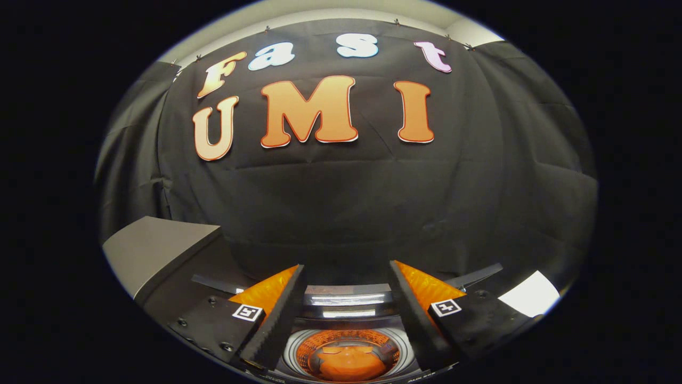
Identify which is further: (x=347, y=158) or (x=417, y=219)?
(x=417, y=219)

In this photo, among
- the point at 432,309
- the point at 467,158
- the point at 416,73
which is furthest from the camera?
the point at 467,158

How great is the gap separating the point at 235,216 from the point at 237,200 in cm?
10.2

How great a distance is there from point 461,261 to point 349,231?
2.826 ft

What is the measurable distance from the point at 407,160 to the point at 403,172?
6.5cm

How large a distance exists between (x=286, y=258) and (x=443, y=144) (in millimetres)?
990

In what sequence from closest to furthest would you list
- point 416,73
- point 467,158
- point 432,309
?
point 432,309, point 416,73, point 467,158

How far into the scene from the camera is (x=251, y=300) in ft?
0.24

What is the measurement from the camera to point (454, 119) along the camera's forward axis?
642 millimetres

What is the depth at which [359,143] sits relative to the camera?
652 mm

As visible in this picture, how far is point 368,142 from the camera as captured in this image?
0.65 m

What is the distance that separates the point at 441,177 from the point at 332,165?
20.06 inches

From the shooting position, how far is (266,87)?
539mm

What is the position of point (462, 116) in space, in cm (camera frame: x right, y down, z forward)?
(60.1, -46.8, 63.7)

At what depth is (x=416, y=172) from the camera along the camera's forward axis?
704mm

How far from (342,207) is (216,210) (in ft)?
2.15

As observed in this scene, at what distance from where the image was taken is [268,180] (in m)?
0.67

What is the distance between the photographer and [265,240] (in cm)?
74.1

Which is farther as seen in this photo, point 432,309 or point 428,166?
point 428,166

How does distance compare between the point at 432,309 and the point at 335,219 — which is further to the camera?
the point at 335,219

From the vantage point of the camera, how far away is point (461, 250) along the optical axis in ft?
2.83

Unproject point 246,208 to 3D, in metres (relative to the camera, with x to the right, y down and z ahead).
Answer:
(-0.458, 0.073, 0.695)

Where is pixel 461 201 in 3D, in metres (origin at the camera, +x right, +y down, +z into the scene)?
(0.611, 0.038, 0.761)
